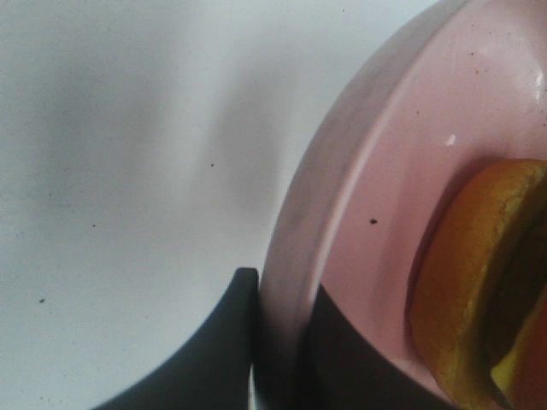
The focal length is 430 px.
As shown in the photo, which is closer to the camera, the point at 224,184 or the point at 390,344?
the point at 390,344

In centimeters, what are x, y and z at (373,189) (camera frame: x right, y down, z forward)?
(2.9, 0.0, 12.6)

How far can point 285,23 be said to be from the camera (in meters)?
0.207

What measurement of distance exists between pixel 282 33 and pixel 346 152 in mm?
136

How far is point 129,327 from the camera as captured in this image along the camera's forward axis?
0.595ft

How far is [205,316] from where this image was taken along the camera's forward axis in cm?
20.3

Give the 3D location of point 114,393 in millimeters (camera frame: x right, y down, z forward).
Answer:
(-67, 86, 181)

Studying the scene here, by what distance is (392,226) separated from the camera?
0.138 metres

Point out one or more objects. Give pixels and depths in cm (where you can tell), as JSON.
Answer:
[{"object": "burger", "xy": [483, 281], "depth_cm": 13.8}, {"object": "pink plate", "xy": [342, 213]}]

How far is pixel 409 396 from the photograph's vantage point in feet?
0.209

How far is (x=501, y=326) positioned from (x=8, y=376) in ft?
0.564

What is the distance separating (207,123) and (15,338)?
0.360ft

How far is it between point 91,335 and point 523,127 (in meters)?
0.185

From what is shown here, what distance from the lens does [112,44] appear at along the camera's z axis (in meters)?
0.161

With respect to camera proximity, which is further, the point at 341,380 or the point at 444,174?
the point at 444,174

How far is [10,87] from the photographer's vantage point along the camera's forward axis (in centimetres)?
14.3

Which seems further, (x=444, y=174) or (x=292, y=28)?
(x=292, y=28)

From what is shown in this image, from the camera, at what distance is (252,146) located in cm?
20.6
